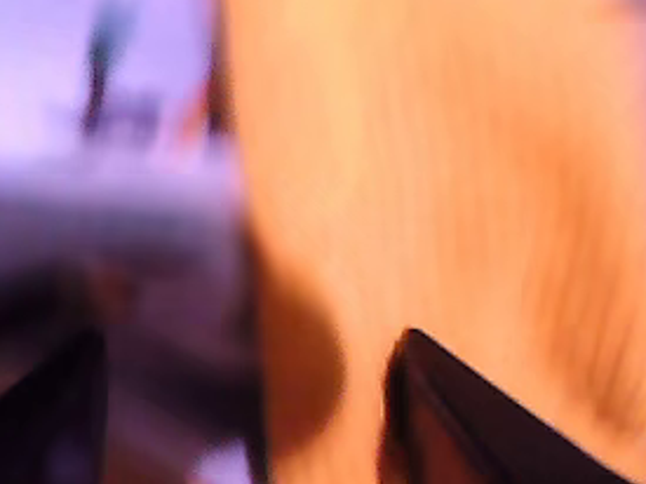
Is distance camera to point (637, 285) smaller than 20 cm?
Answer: Yes
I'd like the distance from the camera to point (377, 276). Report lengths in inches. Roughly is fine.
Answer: In camera coordinates, point (377, 276) has a depth of 5 in.
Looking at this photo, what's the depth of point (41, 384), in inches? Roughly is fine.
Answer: The camera is separated from point (41, 384) by 4 in.
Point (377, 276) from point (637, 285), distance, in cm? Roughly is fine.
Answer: As the crow flies, point (377, 276) to point (637, 285) is 4 cm.
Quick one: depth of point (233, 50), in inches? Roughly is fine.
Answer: Looking through the camera, point (233, 50) is about 5 in away.
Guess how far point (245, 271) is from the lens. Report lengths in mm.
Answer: Point (245, 271) sits 126 mm from the camera.
